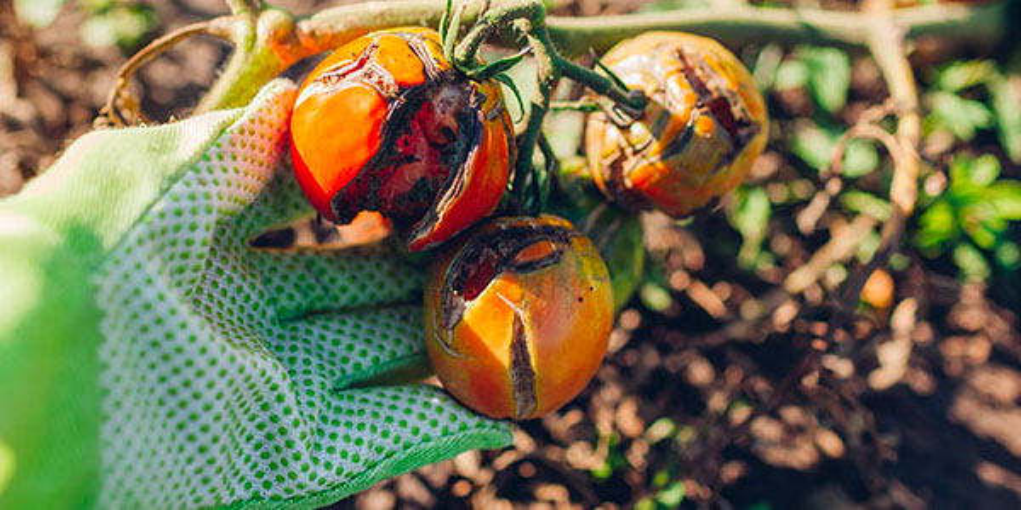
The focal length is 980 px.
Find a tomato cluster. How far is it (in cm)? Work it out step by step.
Pixel: (462, 174)
Edges: (312, 204), (744, 174)
Size in the image = sqrt((744 - 312)**2 + (204 - 174)**2) = 433 px
Real size ~ 12.4 cm
Depth = focal length * real size / size in the image = 980 * 12.4 / 433 = 28.1 cm
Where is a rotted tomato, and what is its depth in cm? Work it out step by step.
Pixel: (400, 136)
Edges: (302, 87), (502, 189)
Size in the image = sqrt((502 - 302)**2 + (189 - 87)**2) = 225 px
Real size ~ 6.1 cm
Depth = focal length * real size / size in the image = 980 * 6.1 / 225 = 26.6 cm
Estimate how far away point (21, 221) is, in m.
0.224
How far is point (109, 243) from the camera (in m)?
0.233
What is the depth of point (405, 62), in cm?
26.2
